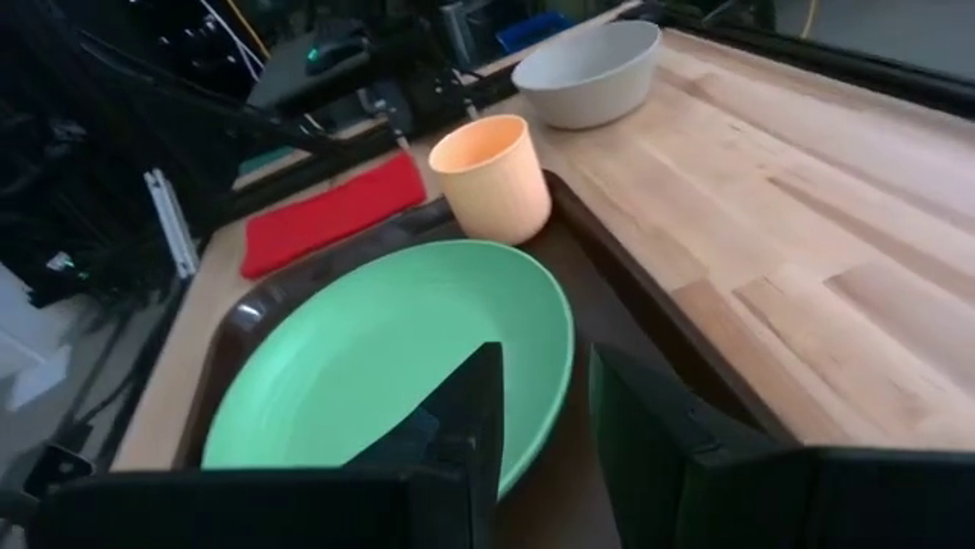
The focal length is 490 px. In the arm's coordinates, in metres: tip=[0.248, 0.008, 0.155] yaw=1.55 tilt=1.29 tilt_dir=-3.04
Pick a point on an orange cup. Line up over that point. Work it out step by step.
Orange cup: at (485, 166)
Going straight down, the gripper lands: below the image
Gap right in the image ≈ -0.050 m
Gap up in the image ≈ 0.269 m
Image right, in the arm's axes = (cos(yaw), sin(yaw)) = (cos(1.55), sin(1.55)) = (0.021, 1.000)
Image up, in the arm's axes = (-sin(yaw), cos(yaw)) = (-1.000, 0.021)
Move = gap right × image right + gap up × image up = -0.050 × (0.021, 1.000) + 0.269 × (-1.000, 0.021) = (-0.270, -0.044) m
Goal = tip + move = (0.248, 0.008) + (-0.270, -0.044) = (-0.022, -0.036) m
Length of the move = √((-0.270)² + (-0.044)²) = 0.274 m
Lined up before the move (within 0.02 m)? 0.274 ≥ 0.02, so no
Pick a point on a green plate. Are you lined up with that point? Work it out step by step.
Green plate: at (377, 337)
Going straight down, the gripper lands: below the image
Gap right in the image ≈ -0.176 m
Gap up in the image ≈ 0.208 m
Image right, in the arm's axes = (cos(yaw), sin(yaw)) = (cos(1.55), sin(1.55)) = (0.021, 1.000)
Image up, in the arm's axes = (-sin(yaw), cos(yaw)) = (-1.000, 0.021)
Move = gap right × image right + gap up × image up = -0.176 × (0.021, 1.000) + 0.208 × (-1.000, 0.021) = (-0.212, -0.172) m
Goal = tip + move = (0.248, 0.008) + (-0.212, -0.172) = (0.036, -0.164) m
Length of the move = √((-0.212)² + (-0.172)²) = 0.273 m
Lined up (within 0.02 m)? 0.273 ≥ 0.02, so no
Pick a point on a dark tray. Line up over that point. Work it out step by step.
Dark tray: at (553, 511)
Going straight down, the gripper lands: below the image
Gap right in the image ≈ -0.046 m
Gap up in the image ≈ 0.049 m
Image right, in the arm's axes = (cos(yaw), sin(yaw)) = (cos(1.55), sin(1.55)) = (0.021, 1.000)
Image up, in the arm's axes = (-sin(yaw), cos(yaw)) = (-1.000, 0.021)
Move = gap right × image right + gap up × image up = -0.046 × (0.021, 1.000) + 0.049 × (-1.000, 0.021) = (-0.050, -0.045) m
Goal = tip + move = (0.248, 0.008) + (-0.050, -0.045) = (0.198, -0.037) m
Length of the move = √((-0.050)² + (-0.045)²) = 0.067 m
Lined up before the move (within 0.02 m)? 0.067 ≥ 0.02, so no
